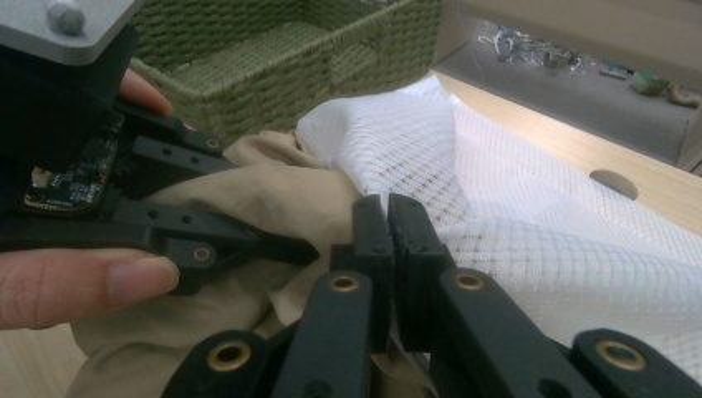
### does the tan cloth at x=274, y=191 sit further than 60 mm away from the lens
If it isn't there, say "n/a".
Yes.

### Quick one: depth of the surface at x=240, y=24 in mm? No need to be exact.
528 mm or so.

### Tell me how far into the scene the surface at x=398, y=229 sits, measured from the camera. [mm] No need to be exact.
Somewhere near 87 mm.

### Find an empty green woven basket. Give the pixel, then the depth in mm. If it isn't there, say "n/a".
x=274, y=67, 286 mm

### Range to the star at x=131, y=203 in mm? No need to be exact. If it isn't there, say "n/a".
n/a

